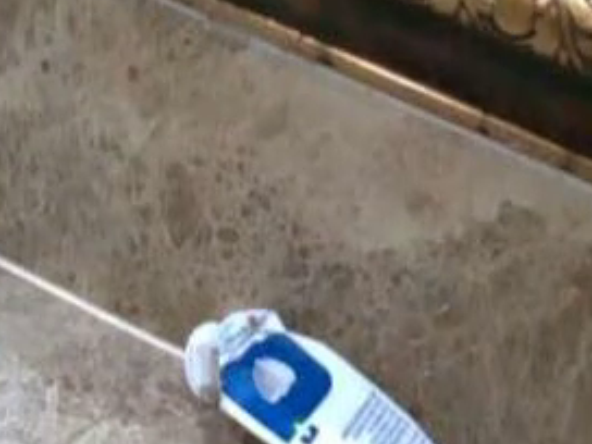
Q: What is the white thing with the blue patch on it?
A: It looks like a white plastic container, such as a bottle or tube, with a blue label and some printed text.
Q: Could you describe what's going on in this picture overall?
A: A white and blue container lies on a mottled brown and grey surface, partly cut off by the bottom of the view. A thin pale line crosses the surface on the left, and a dark object with gold-coloured decoration runs along the upper right.
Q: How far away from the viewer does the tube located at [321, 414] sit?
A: 29.3 cm
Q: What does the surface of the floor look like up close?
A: It has a mottled, stone-like look in brownish grey, with darker blotches and spots.
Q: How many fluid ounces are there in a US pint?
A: There are 16 US fluid ounces in a US pint.
